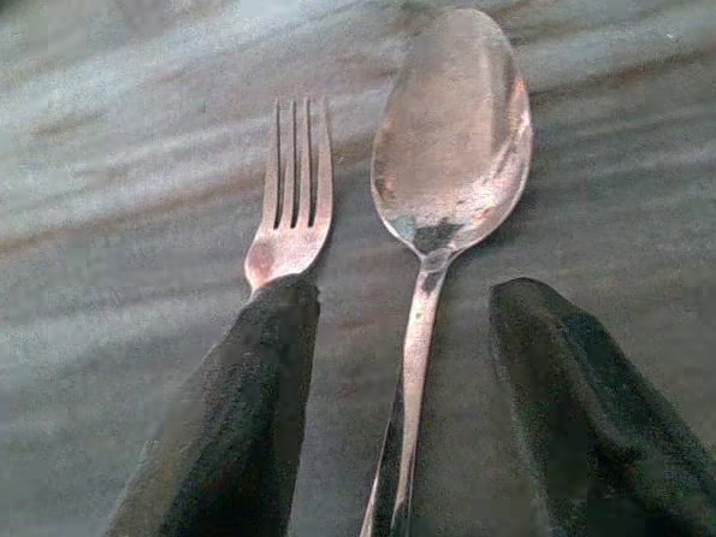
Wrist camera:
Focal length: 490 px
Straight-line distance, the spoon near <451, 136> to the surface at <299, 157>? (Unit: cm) 4.1 centimeters
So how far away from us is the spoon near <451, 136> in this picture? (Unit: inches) 4.8 inches
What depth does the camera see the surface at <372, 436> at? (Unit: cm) 9.2 centimeters
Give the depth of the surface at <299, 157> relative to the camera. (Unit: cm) 13.3 centimeters
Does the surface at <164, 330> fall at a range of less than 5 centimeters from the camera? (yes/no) no
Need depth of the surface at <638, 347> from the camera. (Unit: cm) 8.1 centimeters
